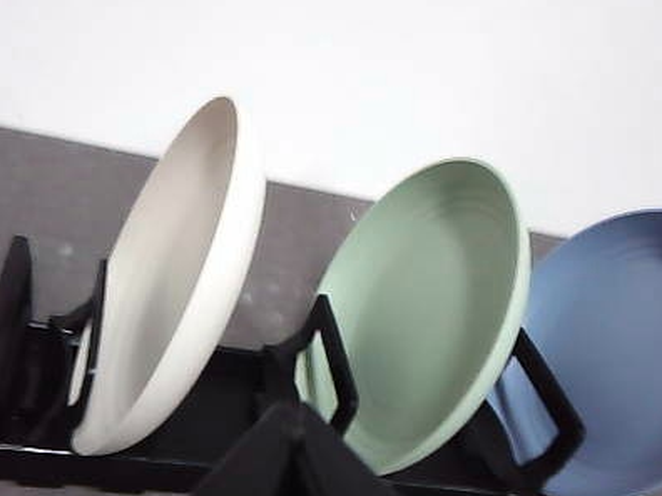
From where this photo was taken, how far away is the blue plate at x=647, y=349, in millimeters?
approximately 500 millimeters
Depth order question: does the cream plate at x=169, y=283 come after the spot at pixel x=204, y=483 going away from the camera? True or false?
true
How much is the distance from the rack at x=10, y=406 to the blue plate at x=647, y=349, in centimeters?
approximately 39.1 centimeters
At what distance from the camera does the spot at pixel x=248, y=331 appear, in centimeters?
approximately 56.7 centimeters
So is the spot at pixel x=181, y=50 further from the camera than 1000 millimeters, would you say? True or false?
false
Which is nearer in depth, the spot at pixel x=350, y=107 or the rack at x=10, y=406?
the rack at x=10, y=406
